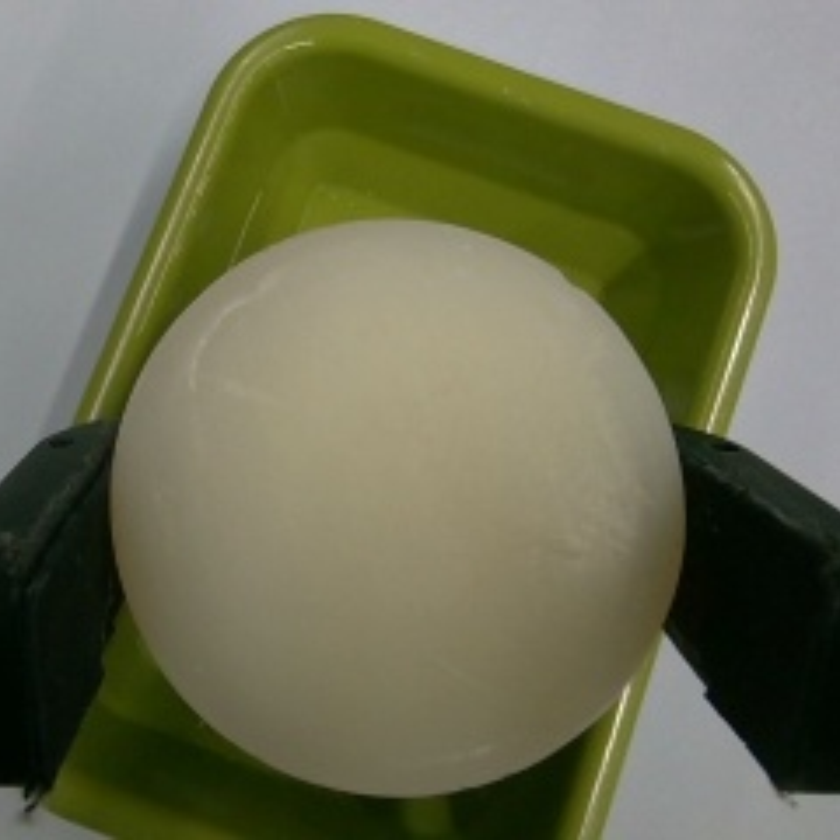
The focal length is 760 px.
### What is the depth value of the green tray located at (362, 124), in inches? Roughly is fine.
5 inches

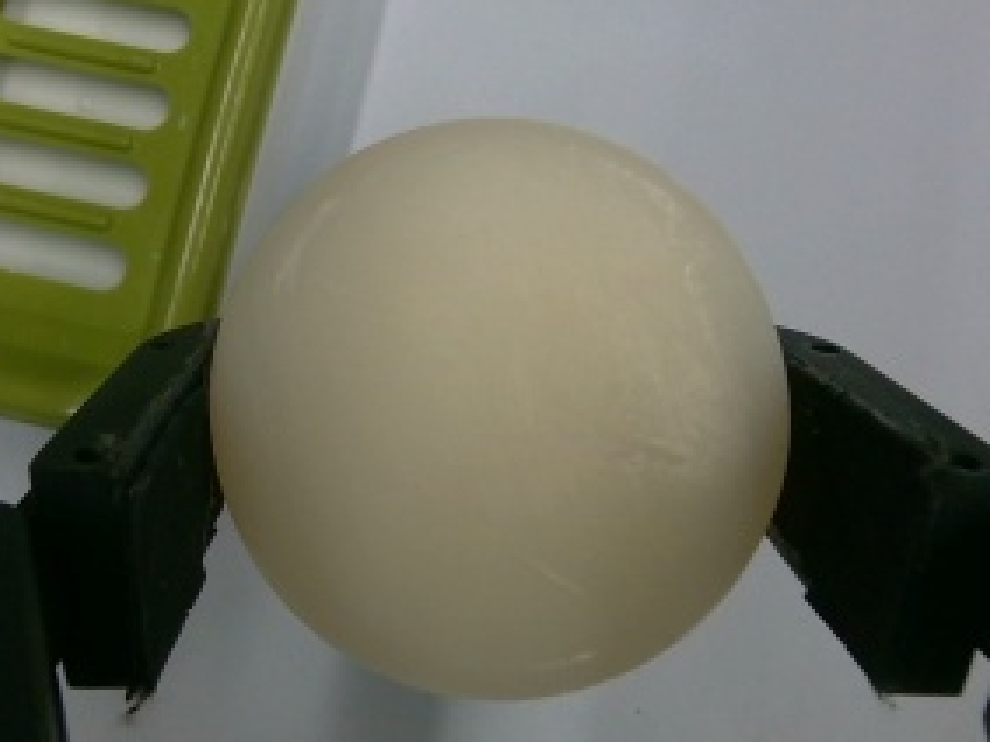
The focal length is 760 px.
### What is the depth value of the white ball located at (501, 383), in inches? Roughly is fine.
3 inches

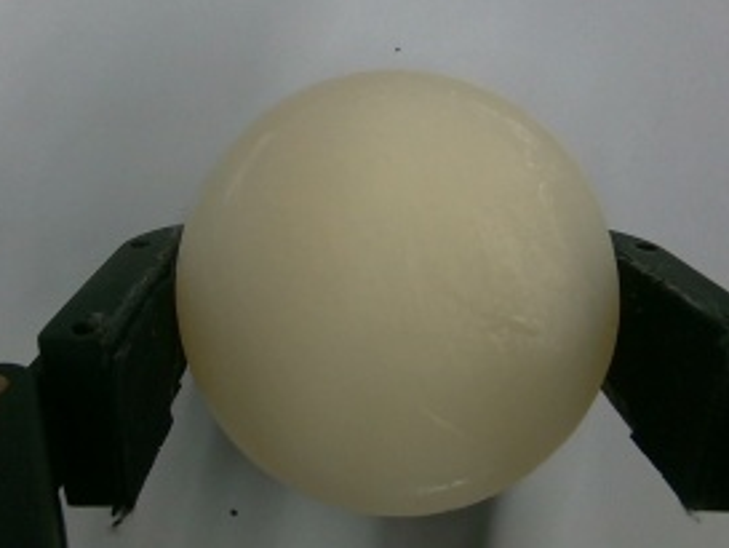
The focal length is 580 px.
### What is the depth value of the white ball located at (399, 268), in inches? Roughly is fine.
3 inches

